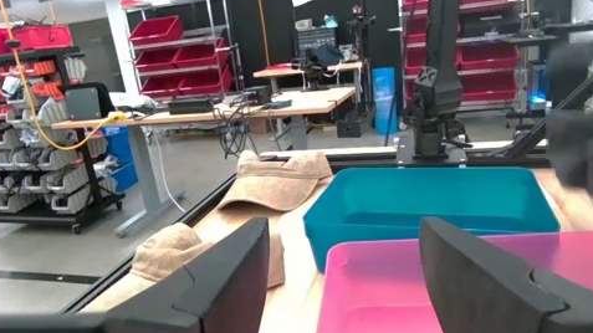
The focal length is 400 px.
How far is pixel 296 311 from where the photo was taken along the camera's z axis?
0.414 metres

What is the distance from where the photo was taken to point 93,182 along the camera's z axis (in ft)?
11.285

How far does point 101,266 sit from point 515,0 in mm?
4824

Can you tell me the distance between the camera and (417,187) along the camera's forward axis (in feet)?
1.841

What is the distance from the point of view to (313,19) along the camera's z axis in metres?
5.031

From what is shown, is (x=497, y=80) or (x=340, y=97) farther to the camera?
(x=497, y=80)

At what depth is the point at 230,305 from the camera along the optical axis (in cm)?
7.0

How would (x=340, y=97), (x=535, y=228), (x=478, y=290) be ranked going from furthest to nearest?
(x=340, y=97), (x=535, y=228), (x=478, y=290)

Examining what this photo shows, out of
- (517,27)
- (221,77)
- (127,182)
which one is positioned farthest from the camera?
(221,77)

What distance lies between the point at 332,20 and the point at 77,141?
3145 mm

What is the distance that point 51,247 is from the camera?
3.062 m

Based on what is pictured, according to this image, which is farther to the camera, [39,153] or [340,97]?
[39,153]

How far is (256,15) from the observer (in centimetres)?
522.1

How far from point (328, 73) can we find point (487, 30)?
2.262 m

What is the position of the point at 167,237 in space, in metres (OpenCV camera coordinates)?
(-0.158, 0.088, 0.499)

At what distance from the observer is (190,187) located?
3745mm

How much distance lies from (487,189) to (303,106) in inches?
73.34

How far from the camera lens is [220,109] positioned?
2469 mm

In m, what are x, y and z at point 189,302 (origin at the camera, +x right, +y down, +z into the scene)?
(-0.016, 0.021, 0.062)

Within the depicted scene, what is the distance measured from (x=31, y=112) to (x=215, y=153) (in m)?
2.082

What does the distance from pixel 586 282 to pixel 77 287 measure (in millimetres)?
2727

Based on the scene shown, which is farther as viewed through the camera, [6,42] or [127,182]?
[127,182]

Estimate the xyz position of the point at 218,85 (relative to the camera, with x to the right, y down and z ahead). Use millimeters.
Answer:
(-1027, -1072, 5352)
